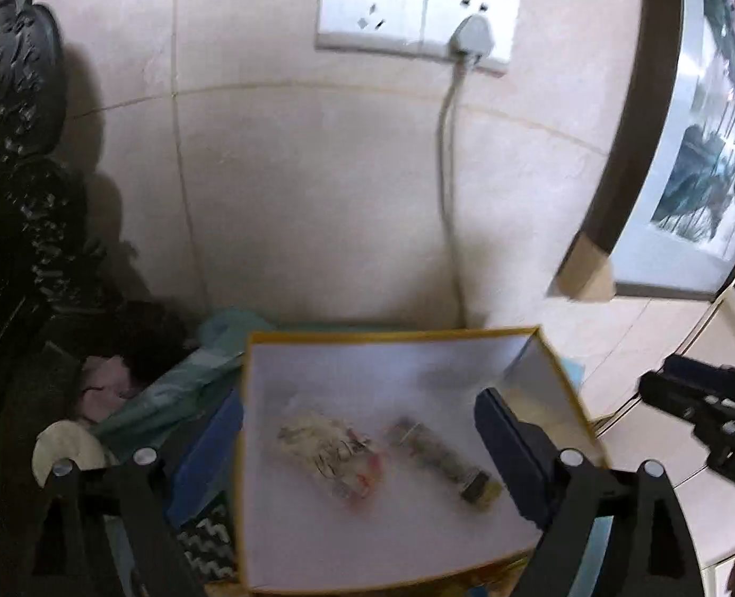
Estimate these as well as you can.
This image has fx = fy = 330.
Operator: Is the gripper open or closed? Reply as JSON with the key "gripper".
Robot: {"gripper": "open"}
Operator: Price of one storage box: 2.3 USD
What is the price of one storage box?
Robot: 2.3 USD
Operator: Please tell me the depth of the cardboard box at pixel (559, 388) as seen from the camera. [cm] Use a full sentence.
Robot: Measured from the camera, the cardboard box at pixel (559, 388) is 29.9 cm away.
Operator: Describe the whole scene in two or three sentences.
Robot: An open, shallow box with a white inside and yellowish edges sits against a tiled wall, holding two small items that look wrapped in plastic. Above it, a plug with a hanging cord is in a wall socket, and part of a framed picture shows on the right. Fabric and a dark ornate object are on the left, and dark gripper parts reach in from the bottom.
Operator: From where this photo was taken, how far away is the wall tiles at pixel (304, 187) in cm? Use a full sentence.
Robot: The camera is separated from the wall tiles at pixel (304, 187) by 29.6 cm.
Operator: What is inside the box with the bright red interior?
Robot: The box's interior is white, not red; it holds two small items.
